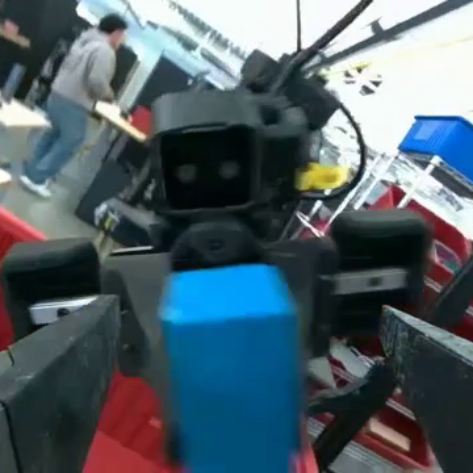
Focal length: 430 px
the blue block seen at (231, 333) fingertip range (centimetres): 2.0
